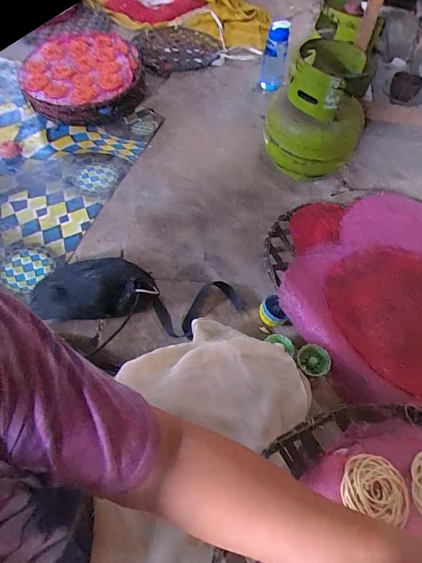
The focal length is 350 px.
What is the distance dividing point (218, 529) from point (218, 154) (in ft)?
3.51

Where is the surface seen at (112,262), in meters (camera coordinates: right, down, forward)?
(-0.225, -0.043, 0.793)

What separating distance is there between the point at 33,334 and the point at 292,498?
24.4cm

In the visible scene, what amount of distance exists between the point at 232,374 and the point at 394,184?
0.96 metres

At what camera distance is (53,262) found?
853mm

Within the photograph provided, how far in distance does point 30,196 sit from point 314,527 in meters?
1.01

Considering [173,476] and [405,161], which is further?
[405,161]

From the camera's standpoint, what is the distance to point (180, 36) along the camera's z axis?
5.667 feet

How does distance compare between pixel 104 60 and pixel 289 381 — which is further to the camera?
pixel 104 60

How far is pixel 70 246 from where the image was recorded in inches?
34.86

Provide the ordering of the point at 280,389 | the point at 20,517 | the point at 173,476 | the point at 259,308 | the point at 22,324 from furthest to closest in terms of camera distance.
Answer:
1. the point at 259,308
2. the point at 280,389
3. the point at 173,476
4. the point at 20,517
5. the point at 22,324

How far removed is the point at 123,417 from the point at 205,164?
963mm

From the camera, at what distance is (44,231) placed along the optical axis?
2.948 feet

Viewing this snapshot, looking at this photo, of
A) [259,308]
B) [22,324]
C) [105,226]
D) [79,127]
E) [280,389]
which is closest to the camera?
[22,324]

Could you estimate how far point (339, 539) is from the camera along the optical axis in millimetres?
268

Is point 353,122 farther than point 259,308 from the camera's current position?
Yes

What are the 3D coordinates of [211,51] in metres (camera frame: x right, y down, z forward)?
(0.001, -1.056, 1.590)

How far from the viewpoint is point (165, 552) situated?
0.38 metres

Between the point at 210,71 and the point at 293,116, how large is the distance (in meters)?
0.78

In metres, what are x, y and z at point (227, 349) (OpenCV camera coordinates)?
(0.026, 0.110, 0.557)

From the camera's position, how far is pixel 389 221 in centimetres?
95.2

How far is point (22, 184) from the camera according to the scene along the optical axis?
1.01m

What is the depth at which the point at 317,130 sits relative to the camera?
2.958 feet
